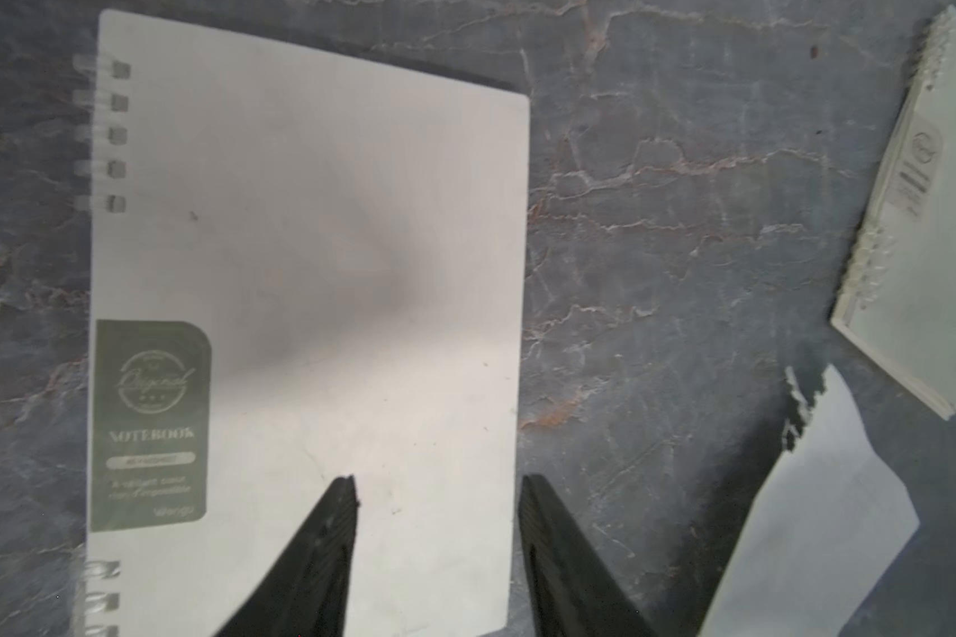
**Question:** Does nudging the notebook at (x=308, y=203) toward the right edge of the picture mean closing in on the torn page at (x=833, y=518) sideways?
**Answer:** yes

**Question:** Which way would a fan aimed from the torn page at the notebook push the air, right or left as seen by the camera?
**Answer:** left

**Question:** Suppose the picture is drawn on a screen starting at its top row. Which shows up first, the notebook or the torn page?
**Answer:** the notebook

**Question:** Suppose both were swapped for identical balls at the same spots. Which ball would appear larger, the torn page or the notebook?
**Answer:** the notebook

**Question:** With fake shallow focus locked on the nearest part of the scene, which of the torn page or the notebook would look crisper?
**Answer:** the notebook

